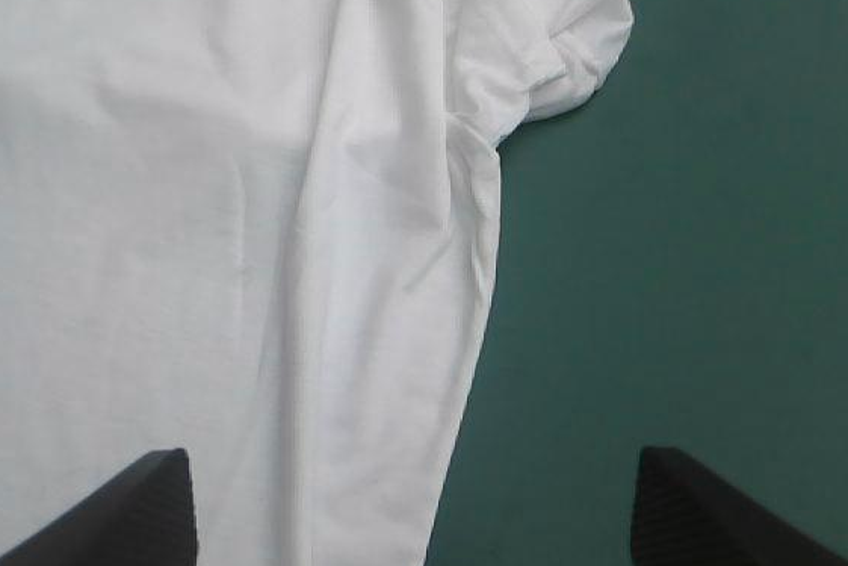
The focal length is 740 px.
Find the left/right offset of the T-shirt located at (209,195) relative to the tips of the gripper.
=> Approximately 10.2 centimeters left.
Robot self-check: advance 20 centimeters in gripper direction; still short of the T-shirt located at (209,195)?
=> Yep
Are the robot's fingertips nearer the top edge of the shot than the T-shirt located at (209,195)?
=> Nope.
